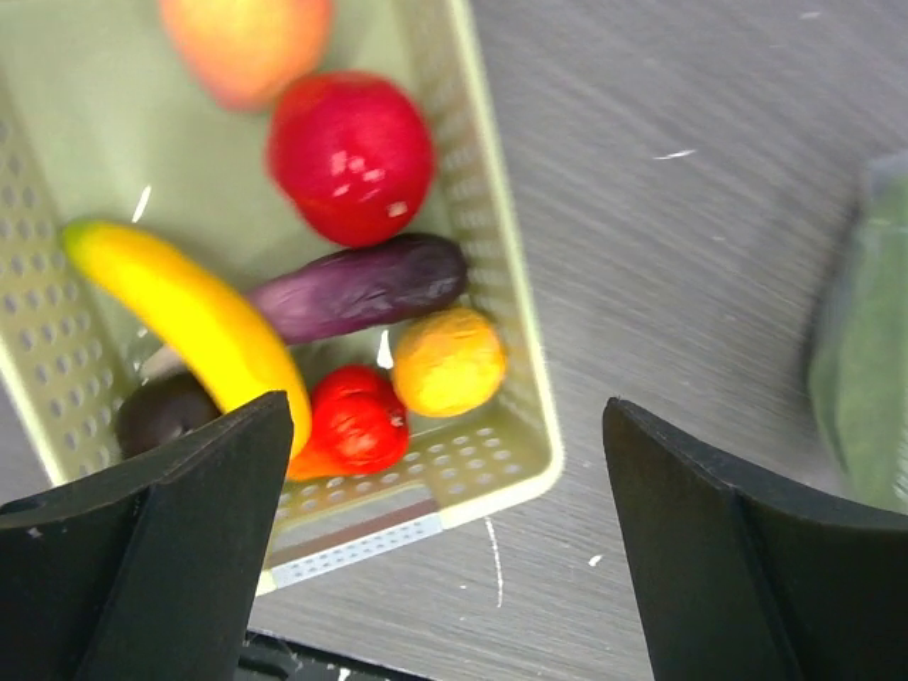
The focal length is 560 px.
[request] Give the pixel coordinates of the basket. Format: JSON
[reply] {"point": [490, 241]}
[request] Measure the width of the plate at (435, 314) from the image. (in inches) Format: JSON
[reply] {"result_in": null}
